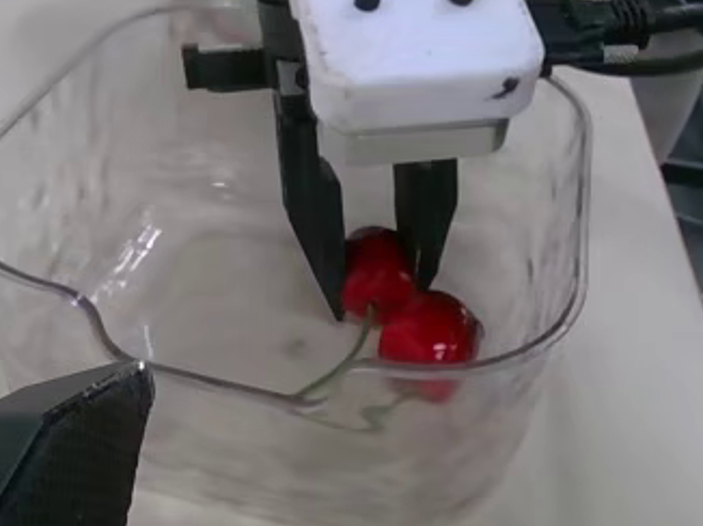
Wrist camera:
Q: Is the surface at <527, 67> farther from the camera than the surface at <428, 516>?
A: Nope
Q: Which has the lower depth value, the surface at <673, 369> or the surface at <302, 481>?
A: The surface at <302, 481> is closer.
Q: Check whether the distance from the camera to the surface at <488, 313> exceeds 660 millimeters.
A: Nope
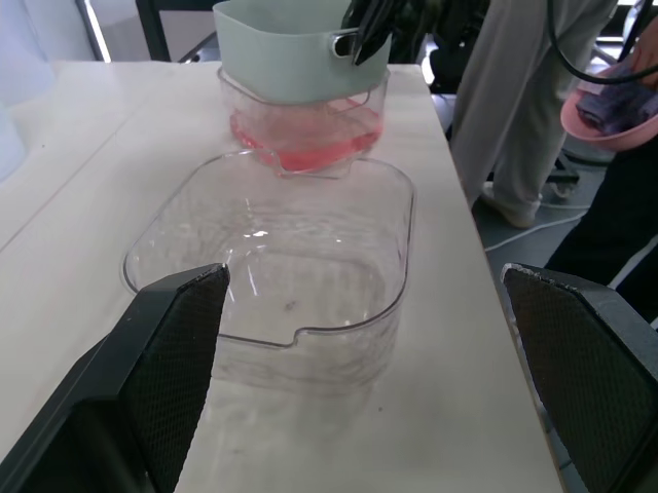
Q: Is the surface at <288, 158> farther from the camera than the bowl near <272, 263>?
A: Yep
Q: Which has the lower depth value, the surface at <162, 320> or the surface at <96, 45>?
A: The surface at <162, 320> is closer.
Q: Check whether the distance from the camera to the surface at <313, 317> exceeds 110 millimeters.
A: Yep
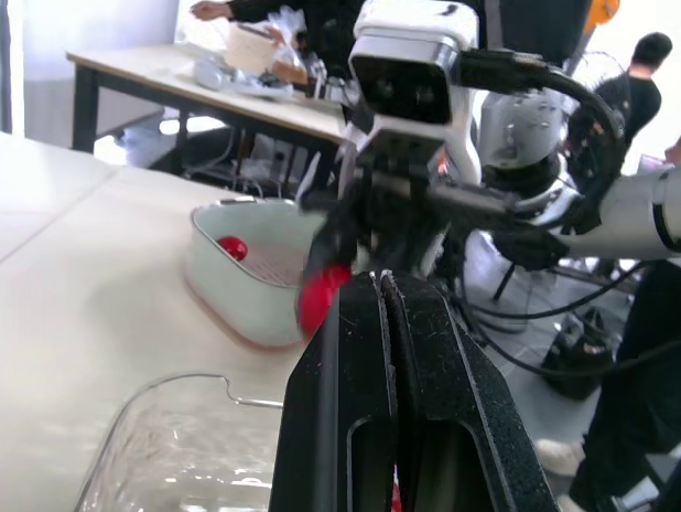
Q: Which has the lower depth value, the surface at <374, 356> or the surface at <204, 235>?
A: The surface at <374, 356> is closer.
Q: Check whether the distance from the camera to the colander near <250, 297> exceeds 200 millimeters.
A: Yep
